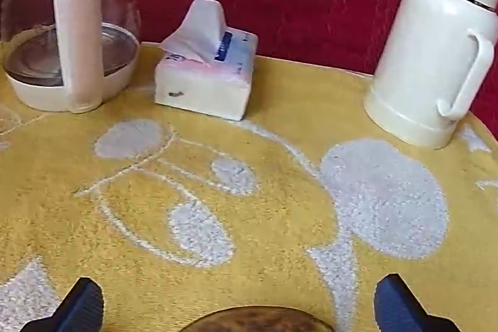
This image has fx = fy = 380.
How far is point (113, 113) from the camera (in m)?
0.352
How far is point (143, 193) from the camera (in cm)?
27.8
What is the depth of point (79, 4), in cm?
23.7
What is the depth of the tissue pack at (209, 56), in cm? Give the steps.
True size ≈ 9.2 cm
Opposite edges: (162, 46), (253, 67)
Size in pixels = √((253 − 162)² + (67 − 46)²) = 93 px
Distance = focal length × true size / size in pixels = 380 × 9.2 / 93 = 37.6 cm
